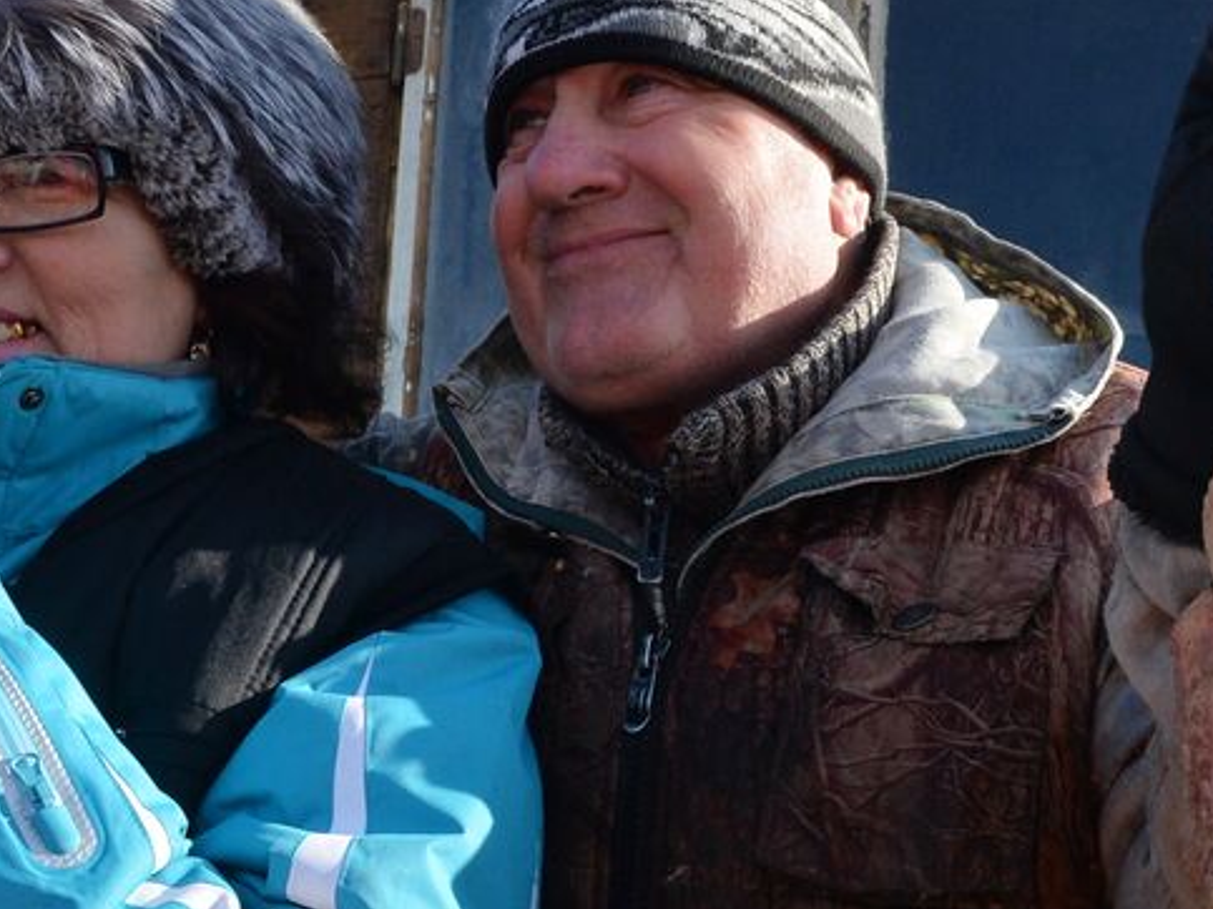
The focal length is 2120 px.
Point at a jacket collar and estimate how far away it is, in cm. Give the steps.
Pixel: (882, 418)
Endpoints: (468, 465), (1116, 325)
Apparent size = √((1116 − 468)² + (465 − 325)²) = 663 px
Actual size ≈ 29.2 cm
Depth = focal length × actual size / apparent size = 2120 × 29.2 / 663 = 93.4 cm
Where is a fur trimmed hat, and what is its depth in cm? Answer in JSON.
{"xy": [91, 51], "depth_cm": 87.1}
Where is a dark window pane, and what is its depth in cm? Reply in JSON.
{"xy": [460, 172], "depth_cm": 203.1}
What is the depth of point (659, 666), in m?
0.899
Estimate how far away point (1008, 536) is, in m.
0.883
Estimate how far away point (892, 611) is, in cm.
87.8
